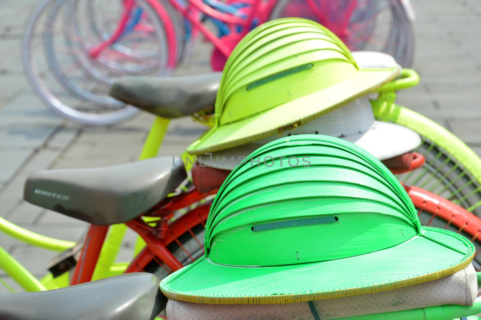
1. Please compare the bicycle saddle located at (104,189) and the green plastic hat located at (312,231) and say which is nearer to the camera.
green plastic hat
2. Estimate the distance between the camera and point (104,189). Answer in centimeters. Number only.
89.4
3. Depth to the hat brim located at (323,275), please. Answer in centimeters. Number only.
67.8
4. Estimate the camera's range to point (305,165). Answer in centimeters. Number only.
71.6
5. I'd like the distance from the camera to point (192,231). Answer in centimeters. Number only.
96.7
